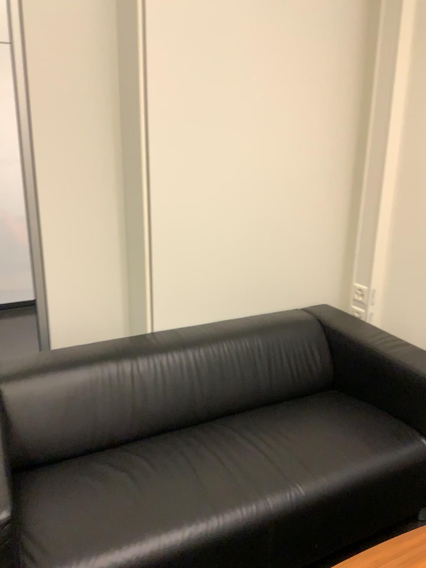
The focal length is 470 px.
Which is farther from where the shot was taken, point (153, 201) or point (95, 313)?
point (95, 313)

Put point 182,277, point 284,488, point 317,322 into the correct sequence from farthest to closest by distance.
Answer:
point 317,322 > point 182,277 > point 284,488

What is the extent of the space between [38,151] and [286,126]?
1.06m

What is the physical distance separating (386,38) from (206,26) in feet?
2.71

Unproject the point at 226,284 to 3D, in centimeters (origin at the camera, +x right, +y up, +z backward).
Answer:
(7, -3, -219)

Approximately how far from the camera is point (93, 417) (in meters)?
1.71

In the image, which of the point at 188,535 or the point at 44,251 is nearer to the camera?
the point at 188,535

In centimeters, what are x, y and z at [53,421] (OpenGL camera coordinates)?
(-56, -50, -166)

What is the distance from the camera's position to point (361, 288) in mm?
2307

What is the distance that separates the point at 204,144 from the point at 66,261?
78 centimetres

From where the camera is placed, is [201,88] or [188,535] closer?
[188,535]

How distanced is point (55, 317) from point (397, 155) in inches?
65.8

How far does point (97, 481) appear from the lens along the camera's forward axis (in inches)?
58.5

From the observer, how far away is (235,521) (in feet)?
4.46

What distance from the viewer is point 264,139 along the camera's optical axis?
2.08m

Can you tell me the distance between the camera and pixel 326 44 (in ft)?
6.88

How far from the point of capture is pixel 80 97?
6.31 ft

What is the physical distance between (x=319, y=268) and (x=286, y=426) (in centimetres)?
87

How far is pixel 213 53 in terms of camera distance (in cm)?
188

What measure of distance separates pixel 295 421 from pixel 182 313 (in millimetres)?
665

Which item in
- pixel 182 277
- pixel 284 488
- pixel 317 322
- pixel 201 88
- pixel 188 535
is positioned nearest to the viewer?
pixel 188 535

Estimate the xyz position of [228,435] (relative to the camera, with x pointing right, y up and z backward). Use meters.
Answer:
(0.06, -0.59, -1.79)

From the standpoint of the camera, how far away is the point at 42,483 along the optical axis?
4.99 ft
